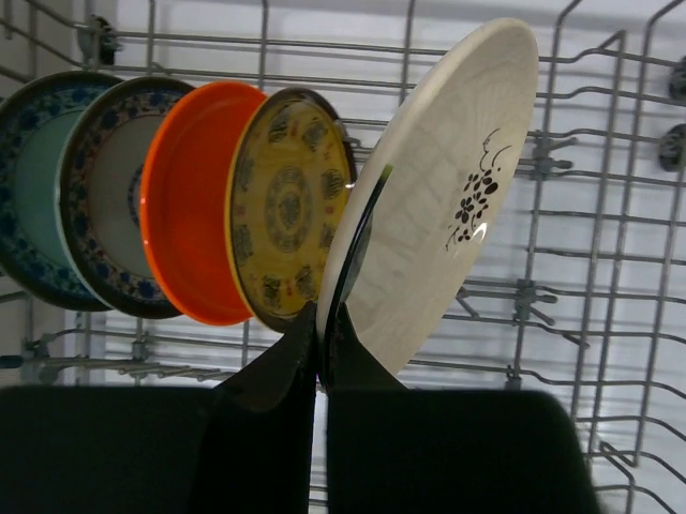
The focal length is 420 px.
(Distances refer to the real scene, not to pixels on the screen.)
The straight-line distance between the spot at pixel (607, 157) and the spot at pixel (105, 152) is 36.5 centimetres.
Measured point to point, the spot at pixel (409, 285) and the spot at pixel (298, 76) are 22.2 centimetres apart.
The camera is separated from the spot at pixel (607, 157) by 34.0 centimetres.
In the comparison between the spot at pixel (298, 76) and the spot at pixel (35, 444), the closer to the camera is the spot at pixel (35, 444).
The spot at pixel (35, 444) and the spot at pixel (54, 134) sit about 27.5 centimetres from each other.
